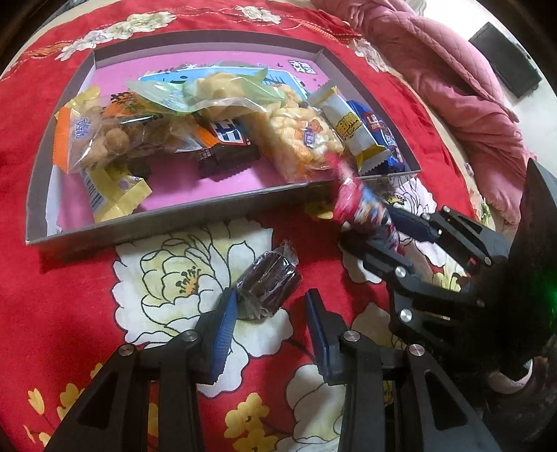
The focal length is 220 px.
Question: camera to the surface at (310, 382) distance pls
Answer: The surface at (310, 382) sits about 4.0 inches away.

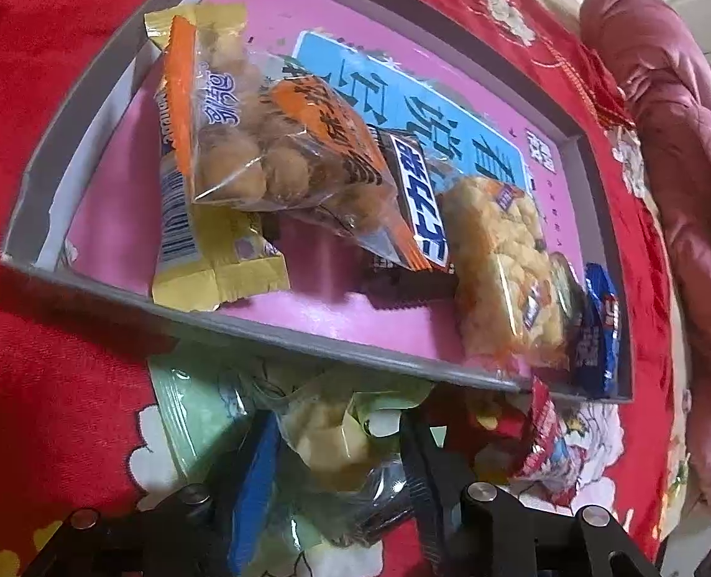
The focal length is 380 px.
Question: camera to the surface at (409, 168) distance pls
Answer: The surface at (409, 168) sits about 5.7 inches away.

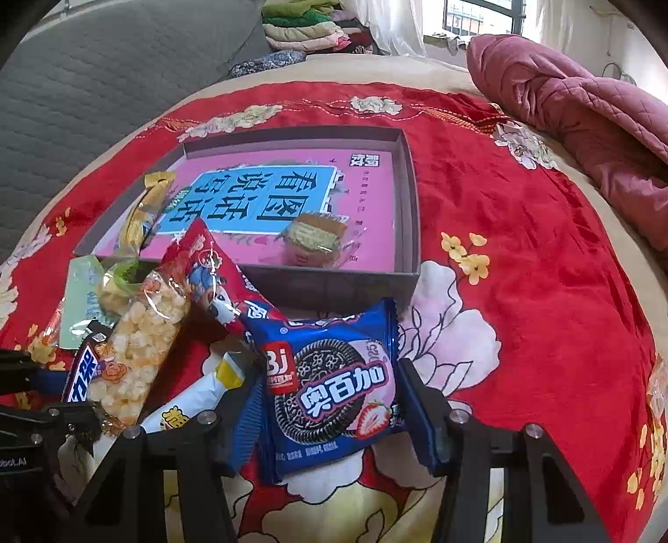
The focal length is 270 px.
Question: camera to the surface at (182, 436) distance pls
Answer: The surface at (182, 436) sits about 2.3 inches away.

